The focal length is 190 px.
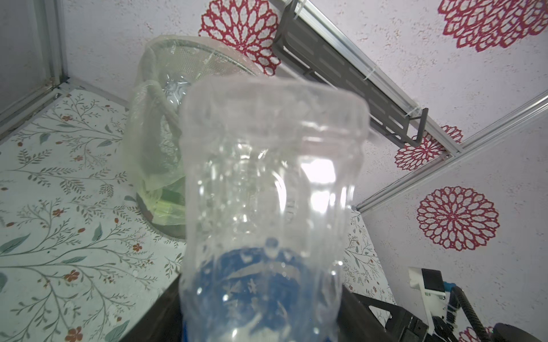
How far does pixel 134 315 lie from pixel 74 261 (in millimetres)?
124

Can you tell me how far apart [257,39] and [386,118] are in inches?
15.00

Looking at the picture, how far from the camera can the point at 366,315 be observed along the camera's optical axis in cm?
6.3

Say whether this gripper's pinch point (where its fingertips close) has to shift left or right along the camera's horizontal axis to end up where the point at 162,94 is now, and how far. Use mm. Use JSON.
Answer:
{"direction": "left", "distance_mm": 106}

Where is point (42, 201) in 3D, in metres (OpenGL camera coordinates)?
(-0.371, -0.052, -0.324)

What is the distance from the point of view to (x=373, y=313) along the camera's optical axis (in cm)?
32.5

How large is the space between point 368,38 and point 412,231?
66.4 centimetres

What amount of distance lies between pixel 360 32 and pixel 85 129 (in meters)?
0.665

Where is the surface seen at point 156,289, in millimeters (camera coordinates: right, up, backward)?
(-182, -198, -336)

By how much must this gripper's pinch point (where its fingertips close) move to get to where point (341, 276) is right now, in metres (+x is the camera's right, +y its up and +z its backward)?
(0.247, -0.255, -0.486)

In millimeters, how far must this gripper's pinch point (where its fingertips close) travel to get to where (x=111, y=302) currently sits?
341

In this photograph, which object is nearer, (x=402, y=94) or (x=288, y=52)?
(x=288, y=52)

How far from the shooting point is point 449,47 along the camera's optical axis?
46.1cm

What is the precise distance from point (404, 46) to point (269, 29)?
0.327 m

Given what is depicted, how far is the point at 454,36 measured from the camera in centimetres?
44.5

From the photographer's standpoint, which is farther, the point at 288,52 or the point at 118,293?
the point at 288,52

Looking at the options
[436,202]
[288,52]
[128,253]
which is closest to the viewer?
[128,253]

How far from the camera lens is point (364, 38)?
449mm

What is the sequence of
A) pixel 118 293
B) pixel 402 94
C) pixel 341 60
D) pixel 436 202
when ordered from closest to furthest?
pixel 118 293
pixel 341 60
pixel 402 94
pixel 436 202

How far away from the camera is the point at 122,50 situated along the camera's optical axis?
0.478 m

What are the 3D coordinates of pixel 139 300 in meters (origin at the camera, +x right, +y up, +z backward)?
(-0.201, -0.204, -0.317)

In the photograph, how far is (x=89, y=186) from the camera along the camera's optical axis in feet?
1.229

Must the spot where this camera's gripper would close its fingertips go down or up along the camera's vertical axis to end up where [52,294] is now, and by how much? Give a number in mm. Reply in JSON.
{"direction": "down", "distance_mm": 118}

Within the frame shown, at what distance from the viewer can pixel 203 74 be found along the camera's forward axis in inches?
13.95

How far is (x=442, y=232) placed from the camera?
655mm

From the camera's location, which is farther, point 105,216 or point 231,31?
point 231,31

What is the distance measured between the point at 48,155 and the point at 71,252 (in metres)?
0.193
